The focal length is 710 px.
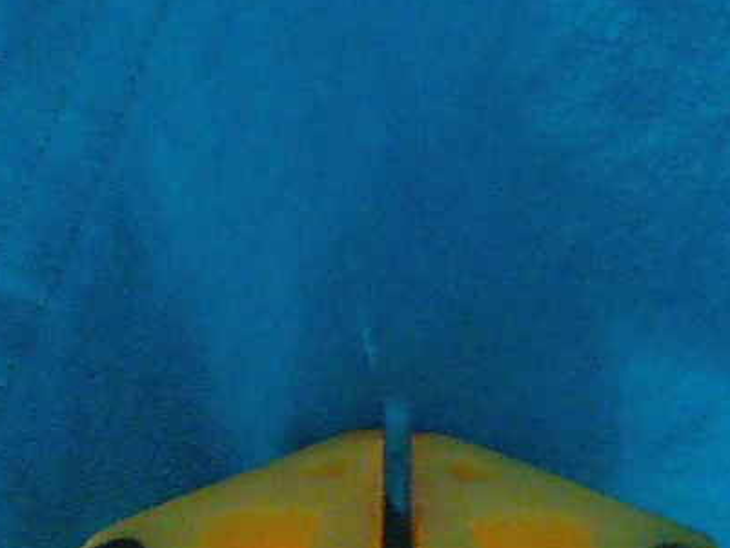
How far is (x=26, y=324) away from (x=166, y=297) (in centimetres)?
2.2

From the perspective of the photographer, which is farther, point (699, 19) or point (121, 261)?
point (121, 261)

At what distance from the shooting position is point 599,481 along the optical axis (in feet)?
0.289

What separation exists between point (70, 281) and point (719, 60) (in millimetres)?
83

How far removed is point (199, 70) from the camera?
0.082 metres

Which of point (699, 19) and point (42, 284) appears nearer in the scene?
point (699, 19)

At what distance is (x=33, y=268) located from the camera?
0.313 ft

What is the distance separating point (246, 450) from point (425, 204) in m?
0.041

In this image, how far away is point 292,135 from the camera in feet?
0.270

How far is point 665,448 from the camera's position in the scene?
0.280ft

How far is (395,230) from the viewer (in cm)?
8.4

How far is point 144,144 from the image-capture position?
8.7cm

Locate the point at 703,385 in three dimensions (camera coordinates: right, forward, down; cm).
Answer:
(3.9, 8.2, 1.3)

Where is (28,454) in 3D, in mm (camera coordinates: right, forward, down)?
(-48, 104, 25)

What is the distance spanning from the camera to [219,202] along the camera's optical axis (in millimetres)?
87

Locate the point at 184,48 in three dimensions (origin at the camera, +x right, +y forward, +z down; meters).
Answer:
(-0.021, 0.082, -0.027)

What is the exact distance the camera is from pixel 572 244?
0.264 feet

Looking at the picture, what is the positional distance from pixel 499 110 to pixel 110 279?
0.055 m

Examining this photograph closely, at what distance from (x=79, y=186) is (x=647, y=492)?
80 mm

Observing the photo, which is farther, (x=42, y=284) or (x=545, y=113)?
(x=42, y=284)
